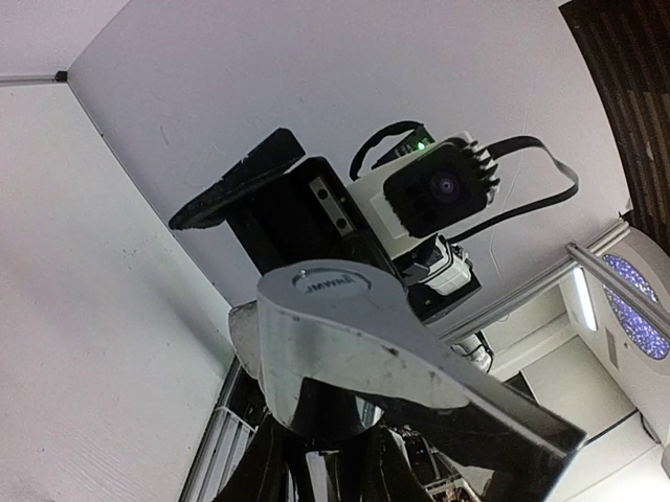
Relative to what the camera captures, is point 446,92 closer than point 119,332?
No

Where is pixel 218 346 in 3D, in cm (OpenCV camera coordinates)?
(-21.3, 20.1, 66.0)

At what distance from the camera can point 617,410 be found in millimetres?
3496

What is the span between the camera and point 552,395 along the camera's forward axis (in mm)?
4501

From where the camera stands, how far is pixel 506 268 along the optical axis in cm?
74.7

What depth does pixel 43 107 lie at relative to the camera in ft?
1.658

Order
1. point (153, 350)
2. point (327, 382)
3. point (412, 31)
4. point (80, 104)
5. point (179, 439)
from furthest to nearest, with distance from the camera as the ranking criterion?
1. point (80, 104)
2. point (412, 31)
3. point (153, 350)
4. point (179, 439)
5. point (327, 382)

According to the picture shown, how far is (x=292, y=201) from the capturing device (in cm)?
20.3

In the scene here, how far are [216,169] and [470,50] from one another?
1.837ft

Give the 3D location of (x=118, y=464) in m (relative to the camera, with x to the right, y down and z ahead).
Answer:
(-0.262, 0.278, 0.337)

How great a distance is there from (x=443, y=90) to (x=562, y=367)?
5.980m

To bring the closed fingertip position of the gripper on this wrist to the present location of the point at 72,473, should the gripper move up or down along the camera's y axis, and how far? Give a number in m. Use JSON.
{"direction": "down", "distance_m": 0.210}

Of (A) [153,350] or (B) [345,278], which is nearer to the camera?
(B) [345,278]

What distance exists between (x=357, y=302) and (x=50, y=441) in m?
0.439

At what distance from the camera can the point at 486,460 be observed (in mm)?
44

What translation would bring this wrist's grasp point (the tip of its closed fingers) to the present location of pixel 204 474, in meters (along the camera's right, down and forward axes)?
(-0.181, 0.290, 0.340)

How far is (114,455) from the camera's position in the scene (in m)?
0.341

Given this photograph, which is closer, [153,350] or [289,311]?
[289,311]

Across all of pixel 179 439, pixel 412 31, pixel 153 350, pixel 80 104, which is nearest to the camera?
pixel 179 439

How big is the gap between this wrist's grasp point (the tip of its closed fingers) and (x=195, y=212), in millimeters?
97

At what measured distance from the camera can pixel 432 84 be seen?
61.0 cm

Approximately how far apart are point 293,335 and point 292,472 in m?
0.037

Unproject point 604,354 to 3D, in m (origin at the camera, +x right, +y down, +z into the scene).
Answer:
(4.043, 1.590, 3.922)

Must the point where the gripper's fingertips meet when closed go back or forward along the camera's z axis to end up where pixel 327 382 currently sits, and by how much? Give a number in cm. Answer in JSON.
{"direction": "back", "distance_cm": 3.3}

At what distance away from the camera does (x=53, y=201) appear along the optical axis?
0.457 metres

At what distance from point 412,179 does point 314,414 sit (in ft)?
0.432

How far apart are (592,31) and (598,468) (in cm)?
497.8
